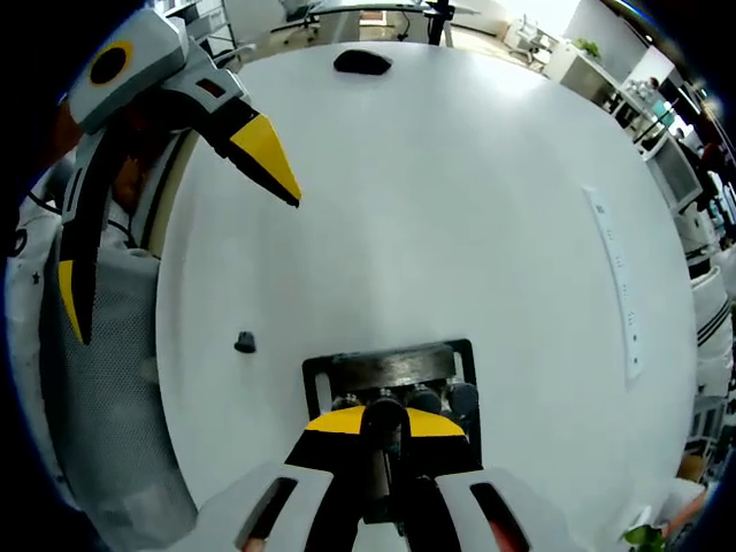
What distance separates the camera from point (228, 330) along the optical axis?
18.7 centimetres

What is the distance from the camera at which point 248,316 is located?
0.19 m

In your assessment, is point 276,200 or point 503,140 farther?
point 503,140

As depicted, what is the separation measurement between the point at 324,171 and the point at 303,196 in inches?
1.40

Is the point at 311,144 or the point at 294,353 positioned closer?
the point at 294,353

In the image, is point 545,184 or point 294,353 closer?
point 294,353

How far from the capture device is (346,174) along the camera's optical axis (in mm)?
223

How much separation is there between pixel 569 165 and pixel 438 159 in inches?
9.56

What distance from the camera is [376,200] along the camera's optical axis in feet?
0.71

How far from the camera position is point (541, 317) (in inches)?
7.96

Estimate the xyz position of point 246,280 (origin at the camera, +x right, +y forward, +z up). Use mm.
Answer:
(-120, 197, 14)

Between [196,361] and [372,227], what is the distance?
0.21 m

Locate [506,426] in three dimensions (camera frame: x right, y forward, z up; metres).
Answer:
(0.116, 0.180, -0.120)

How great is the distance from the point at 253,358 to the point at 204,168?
25.1cm

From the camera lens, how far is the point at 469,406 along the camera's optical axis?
4.81 inches

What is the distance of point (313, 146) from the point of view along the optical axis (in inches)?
9.08

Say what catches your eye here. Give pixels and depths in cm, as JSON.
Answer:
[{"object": "dark stopper", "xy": [384, 415], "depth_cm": 11.1}]

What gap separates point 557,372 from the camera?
19.1 cm
